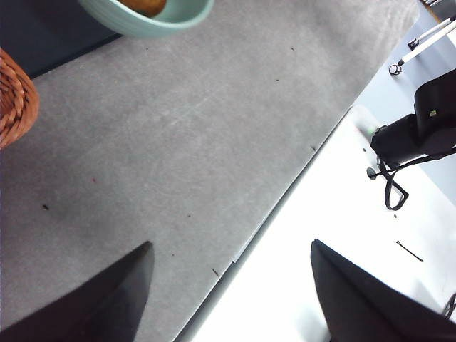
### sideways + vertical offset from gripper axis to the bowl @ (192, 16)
left: 3.6 centimetres / up: 9.9 centimetres

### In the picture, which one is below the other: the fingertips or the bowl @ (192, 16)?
the fingertips

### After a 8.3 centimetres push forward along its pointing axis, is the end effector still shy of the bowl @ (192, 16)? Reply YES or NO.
YES

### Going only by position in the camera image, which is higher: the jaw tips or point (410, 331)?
the jaw tips

